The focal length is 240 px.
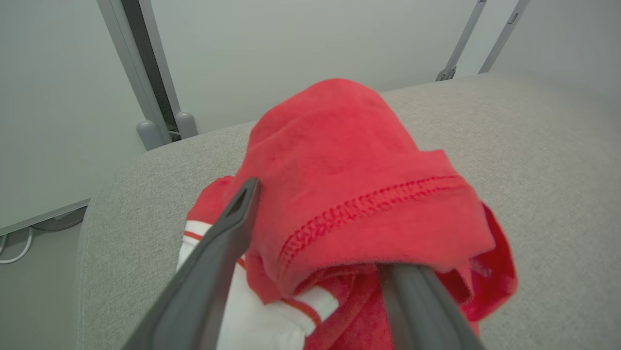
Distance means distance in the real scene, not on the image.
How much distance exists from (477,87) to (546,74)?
49.1cm

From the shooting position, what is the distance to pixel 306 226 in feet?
0.247

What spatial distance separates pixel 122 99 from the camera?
45.6 centimetres

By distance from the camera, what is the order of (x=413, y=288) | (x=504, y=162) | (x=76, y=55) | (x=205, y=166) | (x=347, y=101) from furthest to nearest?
(x=76, y=55) > (x=504, y=162) > (x=205, y=166) > (x=347, y=101) > (x=413, y=288)

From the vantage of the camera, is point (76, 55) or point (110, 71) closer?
point (76, 55)

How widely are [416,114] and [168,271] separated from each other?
38.9cm

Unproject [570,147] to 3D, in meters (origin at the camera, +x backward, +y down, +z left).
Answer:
(-0.351, -0.040, -0.414)

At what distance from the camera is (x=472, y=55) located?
0.916 metres

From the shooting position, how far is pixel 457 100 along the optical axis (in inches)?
17.20

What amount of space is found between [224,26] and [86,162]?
41.3cm

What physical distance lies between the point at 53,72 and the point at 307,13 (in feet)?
1.638

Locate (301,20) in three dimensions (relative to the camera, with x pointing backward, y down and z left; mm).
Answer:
(-544, -353, 17)

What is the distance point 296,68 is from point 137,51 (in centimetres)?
35.3

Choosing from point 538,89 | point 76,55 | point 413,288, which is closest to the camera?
point 413,288

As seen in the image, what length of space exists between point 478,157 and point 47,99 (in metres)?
0.693

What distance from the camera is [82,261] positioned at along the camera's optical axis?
0.688 ft

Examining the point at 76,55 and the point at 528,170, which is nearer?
the point at 528,170

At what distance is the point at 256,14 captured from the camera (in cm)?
48.5

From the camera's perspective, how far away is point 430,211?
2.87 inches

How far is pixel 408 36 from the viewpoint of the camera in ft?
2.501

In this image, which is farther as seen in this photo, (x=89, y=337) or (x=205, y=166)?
(x=205, y=166)

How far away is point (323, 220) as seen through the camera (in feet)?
0.242

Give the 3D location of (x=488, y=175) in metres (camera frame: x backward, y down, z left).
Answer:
(-0.283, 0.004, -0.220)
